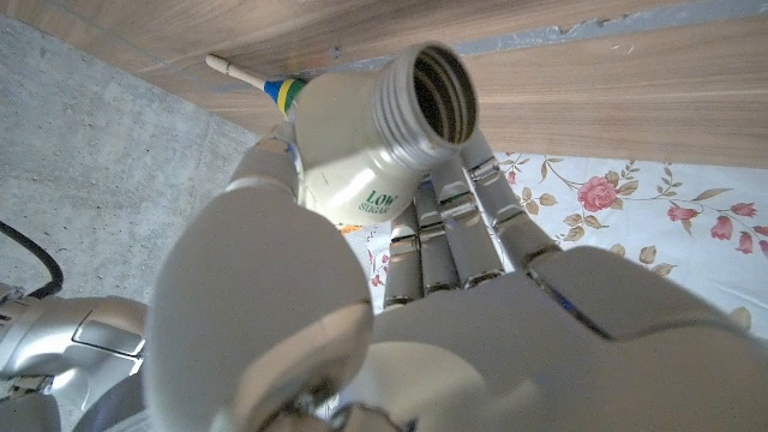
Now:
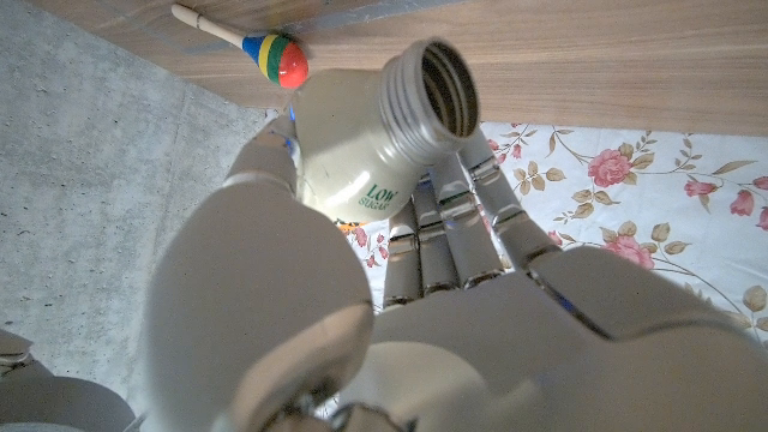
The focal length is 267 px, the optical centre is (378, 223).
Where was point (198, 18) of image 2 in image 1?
[228, 66]
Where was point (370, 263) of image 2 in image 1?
[374, 281]
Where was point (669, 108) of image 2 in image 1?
[644, 141]
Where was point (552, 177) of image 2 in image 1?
[545, 201]
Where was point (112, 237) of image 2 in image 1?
[137, 255]
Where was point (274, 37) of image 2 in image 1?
[292, 81]
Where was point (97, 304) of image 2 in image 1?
hidden
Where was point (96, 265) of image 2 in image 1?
[121, 281]
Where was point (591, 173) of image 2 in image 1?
[580, 198]
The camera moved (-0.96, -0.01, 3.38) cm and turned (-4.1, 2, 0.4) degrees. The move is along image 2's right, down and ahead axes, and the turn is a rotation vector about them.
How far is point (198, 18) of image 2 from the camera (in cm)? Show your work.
Same point in image 1: (228, 66)
Lens distortion: small, but non-square pixels can throw off triangulation
Depth ~ 36.0 cm
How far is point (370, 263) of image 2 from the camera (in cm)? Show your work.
Same point in image 1: (374, 281)
Lens distortion: small
With the camera's turn undone = (374, 281) rotated by (4.1, -2, -0.4) degrees = (365, 261)
Shift in x = 365 - 370 = -5 px, too small to triangulate
Depth ~ 58.8 cm
